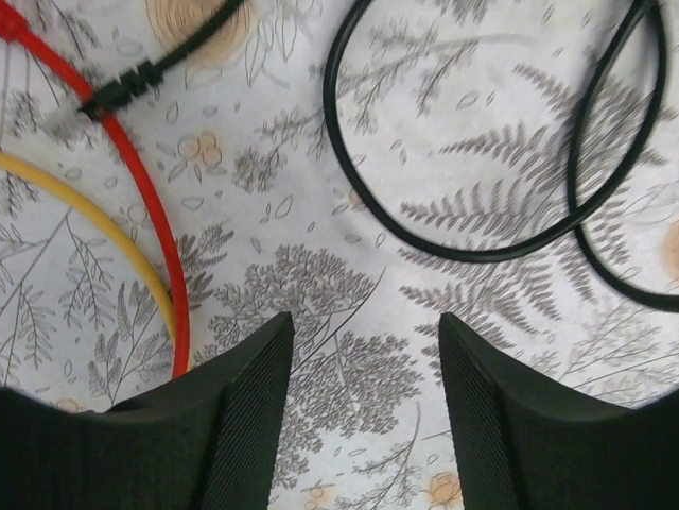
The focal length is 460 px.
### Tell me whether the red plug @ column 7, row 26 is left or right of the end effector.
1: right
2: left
2

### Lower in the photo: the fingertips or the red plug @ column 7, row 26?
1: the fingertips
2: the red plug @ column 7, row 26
1

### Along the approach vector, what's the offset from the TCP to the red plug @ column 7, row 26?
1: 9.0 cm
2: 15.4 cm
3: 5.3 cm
1

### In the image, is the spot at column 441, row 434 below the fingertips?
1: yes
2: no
1

